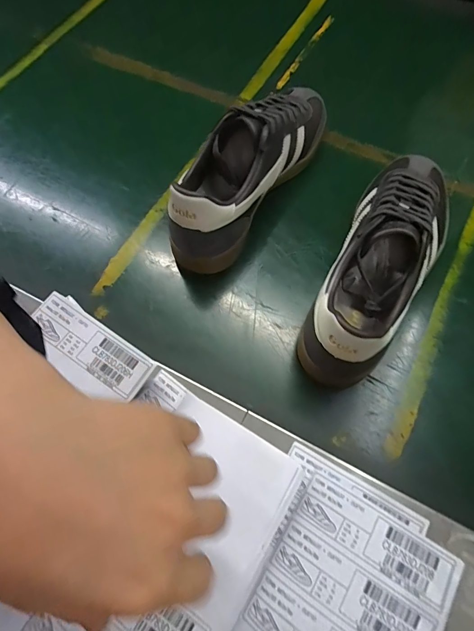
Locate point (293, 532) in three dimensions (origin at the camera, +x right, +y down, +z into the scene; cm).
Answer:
(4.4, 17.1, 27.9)

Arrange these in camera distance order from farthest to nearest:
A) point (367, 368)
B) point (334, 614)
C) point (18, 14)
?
point (18, 14), point (367, 368), point (334, 614)

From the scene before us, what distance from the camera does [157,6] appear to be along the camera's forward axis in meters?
0.699

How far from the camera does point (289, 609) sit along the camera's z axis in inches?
10.07

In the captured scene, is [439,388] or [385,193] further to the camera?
[439,388]

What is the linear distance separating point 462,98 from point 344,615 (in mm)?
797

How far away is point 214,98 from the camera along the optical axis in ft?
1.771

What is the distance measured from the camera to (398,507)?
288 millimetres

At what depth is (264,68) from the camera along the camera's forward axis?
21.45 inches

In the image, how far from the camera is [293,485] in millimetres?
272

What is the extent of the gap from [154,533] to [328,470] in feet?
0.684

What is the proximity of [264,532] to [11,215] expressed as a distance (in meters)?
0.702

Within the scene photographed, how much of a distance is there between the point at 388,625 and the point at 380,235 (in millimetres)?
292

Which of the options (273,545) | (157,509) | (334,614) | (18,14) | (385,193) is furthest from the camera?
(18,14)

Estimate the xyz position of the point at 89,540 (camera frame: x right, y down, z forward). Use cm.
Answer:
(-4.8, 7.4, 11.6)

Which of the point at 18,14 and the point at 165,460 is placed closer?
the point at 165,460

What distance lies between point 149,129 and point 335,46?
13.12 inches

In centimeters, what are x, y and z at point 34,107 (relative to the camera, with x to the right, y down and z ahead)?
(-31.2, -32.0, 54.6)

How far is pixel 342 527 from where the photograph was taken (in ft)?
0.893

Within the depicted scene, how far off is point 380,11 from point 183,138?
1.297ft

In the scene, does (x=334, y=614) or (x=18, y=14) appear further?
(x=18, y=14)

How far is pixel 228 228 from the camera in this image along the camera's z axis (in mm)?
352

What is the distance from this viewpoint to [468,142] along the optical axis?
27.44 inches
